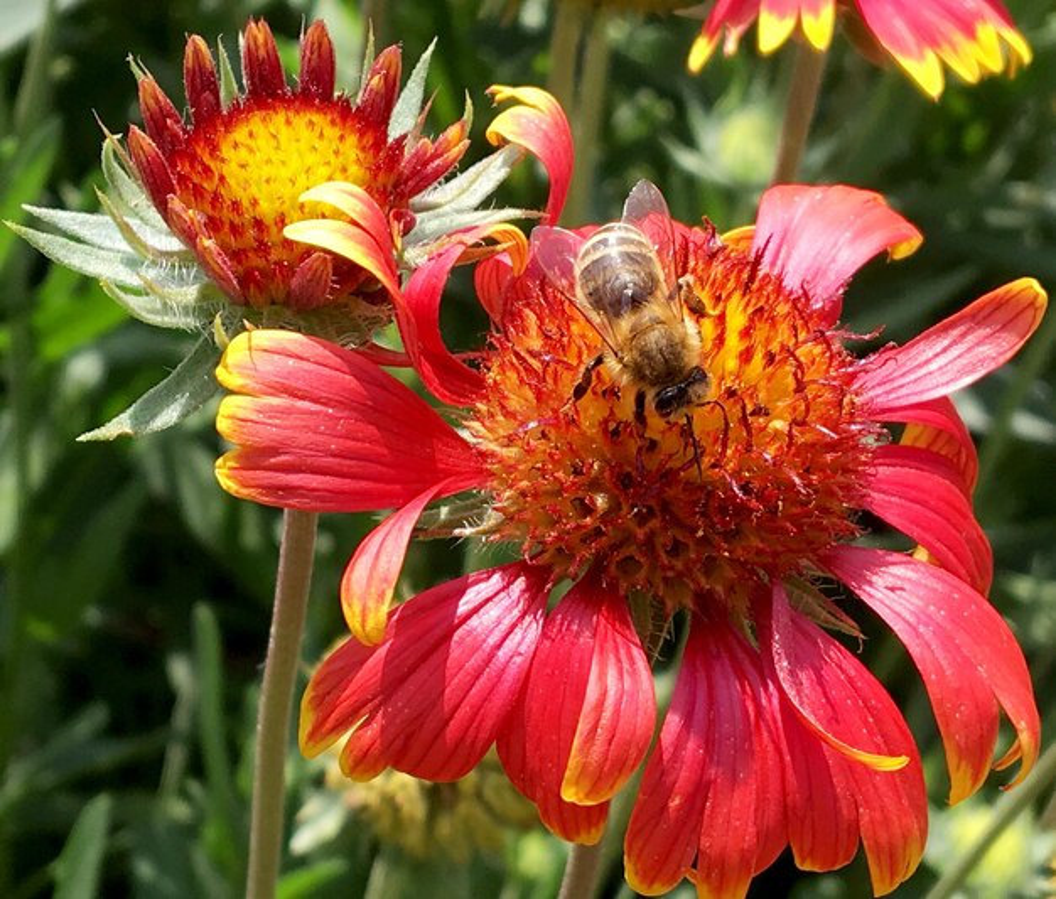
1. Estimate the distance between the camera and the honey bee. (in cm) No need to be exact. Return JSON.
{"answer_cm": 16}
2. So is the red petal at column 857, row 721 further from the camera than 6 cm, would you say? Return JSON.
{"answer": true}
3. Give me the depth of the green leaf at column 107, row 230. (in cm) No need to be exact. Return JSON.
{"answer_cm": 16}
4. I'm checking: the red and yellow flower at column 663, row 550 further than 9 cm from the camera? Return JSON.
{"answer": true}
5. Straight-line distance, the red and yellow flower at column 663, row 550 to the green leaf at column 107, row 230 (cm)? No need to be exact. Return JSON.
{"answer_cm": 4}
